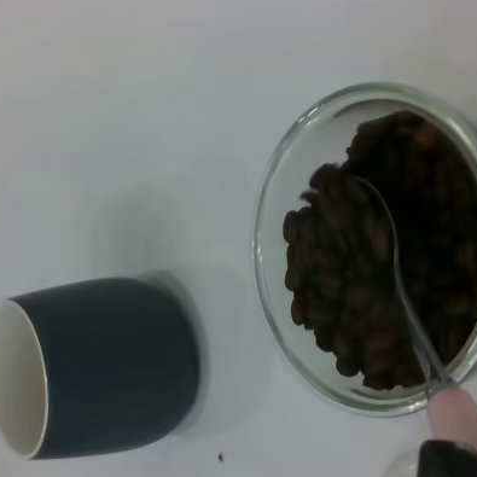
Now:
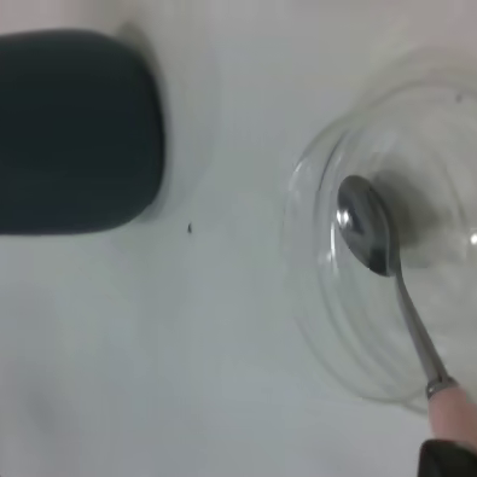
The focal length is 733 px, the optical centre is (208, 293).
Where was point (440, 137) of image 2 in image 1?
out of view
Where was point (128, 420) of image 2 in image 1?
out of view
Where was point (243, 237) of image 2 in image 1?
out of view
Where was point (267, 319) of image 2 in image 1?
out of view
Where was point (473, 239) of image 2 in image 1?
out of view
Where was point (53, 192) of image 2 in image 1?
[110, 428]
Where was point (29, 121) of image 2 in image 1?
[101, 372]
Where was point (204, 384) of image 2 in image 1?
out of view
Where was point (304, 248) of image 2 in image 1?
out of view
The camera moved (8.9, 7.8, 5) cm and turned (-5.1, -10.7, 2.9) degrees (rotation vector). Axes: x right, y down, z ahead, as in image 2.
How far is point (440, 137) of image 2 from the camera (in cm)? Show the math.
In image 1: out of view, so can't triangulate
Estimated depth ≈ 19.5 cm
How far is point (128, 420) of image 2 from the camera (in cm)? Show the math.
In image 1: out of view, so can't triangulate
Estimated depth ≈ 45.6 cm
